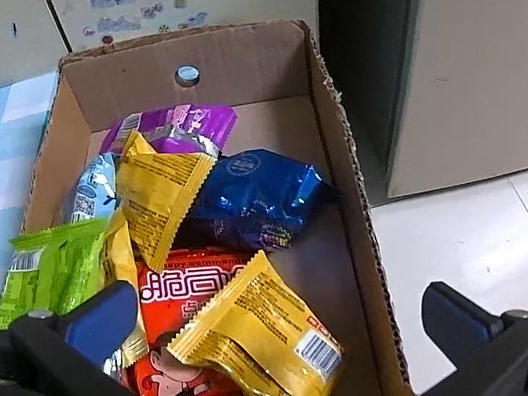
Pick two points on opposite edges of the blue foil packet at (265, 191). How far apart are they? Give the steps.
Actual size ≈ 5.7 cm
Edge pixels: (245, 249), (279, 154)
Size in pixels = √((279 - 245)² + (249 - 154)²) = 101 px
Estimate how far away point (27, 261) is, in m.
0.208
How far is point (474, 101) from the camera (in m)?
0.488
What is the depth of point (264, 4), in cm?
45.1
